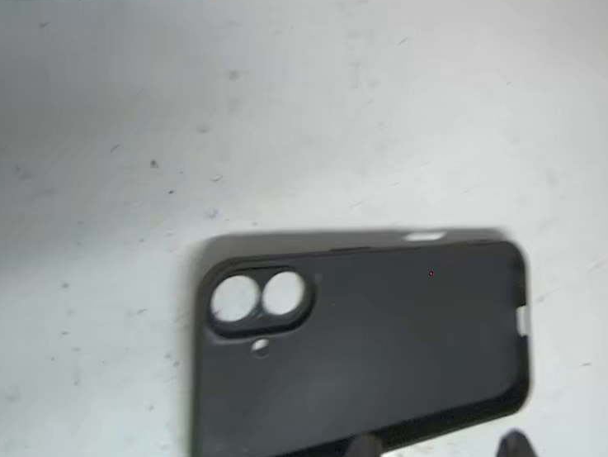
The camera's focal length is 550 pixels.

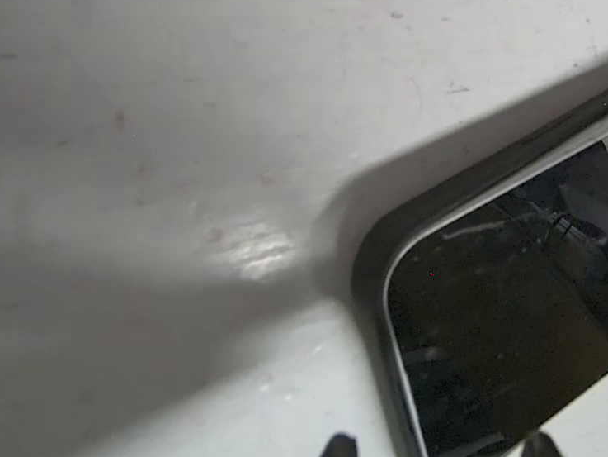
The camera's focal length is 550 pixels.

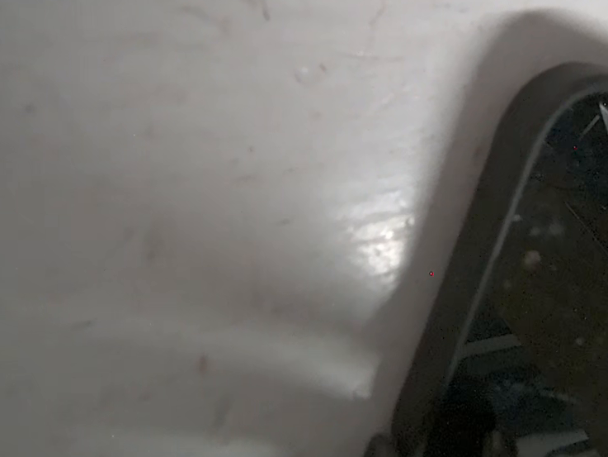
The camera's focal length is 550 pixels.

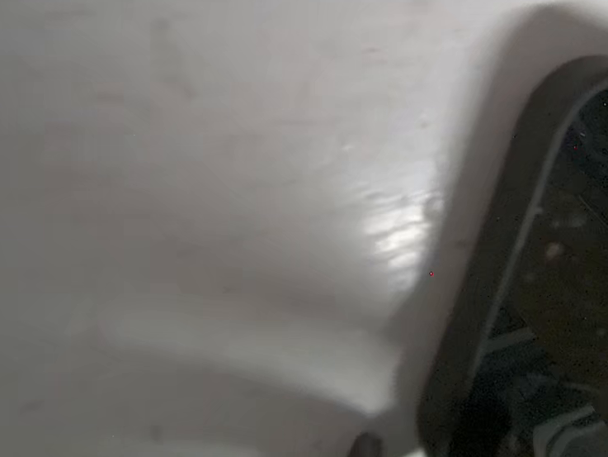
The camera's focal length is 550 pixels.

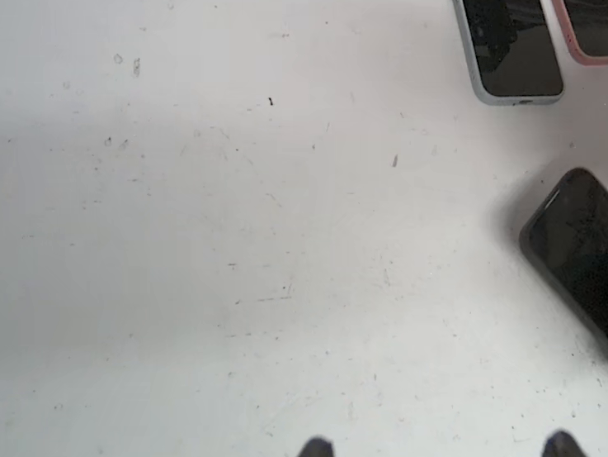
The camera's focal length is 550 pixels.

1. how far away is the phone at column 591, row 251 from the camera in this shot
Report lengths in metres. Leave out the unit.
0.319
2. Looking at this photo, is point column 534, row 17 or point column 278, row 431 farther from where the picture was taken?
point column 534, row 17
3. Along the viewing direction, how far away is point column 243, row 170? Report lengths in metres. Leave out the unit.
0.333
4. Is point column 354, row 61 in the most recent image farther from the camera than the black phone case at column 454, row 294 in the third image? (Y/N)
Y
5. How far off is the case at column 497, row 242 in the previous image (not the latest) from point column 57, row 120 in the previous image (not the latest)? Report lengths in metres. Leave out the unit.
0.061
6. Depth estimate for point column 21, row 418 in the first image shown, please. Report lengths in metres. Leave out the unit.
0.197
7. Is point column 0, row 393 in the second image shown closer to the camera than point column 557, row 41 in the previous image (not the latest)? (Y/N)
N
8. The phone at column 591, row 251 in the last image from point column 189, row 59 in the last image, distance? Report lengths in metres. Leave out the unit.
0.267
